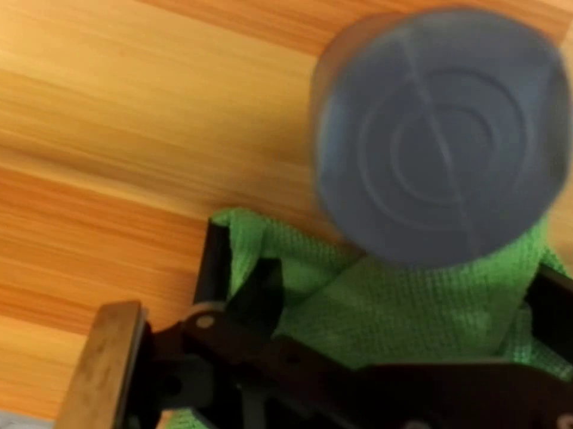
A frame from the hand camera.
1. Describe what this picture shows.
A black gripper is at a green cloth on a striped wooden surface, with a round grey object beside it.
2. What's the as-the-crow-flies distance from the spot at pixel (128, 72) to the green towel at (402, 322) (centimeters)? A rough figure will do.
12 centimetres.
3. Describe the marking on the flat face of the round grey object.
Concentric circles
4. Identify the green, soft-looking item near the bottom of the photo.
It is a green cloth, like a small towel.
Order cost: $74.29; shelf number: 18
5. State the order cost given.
The order cost is $74.29.
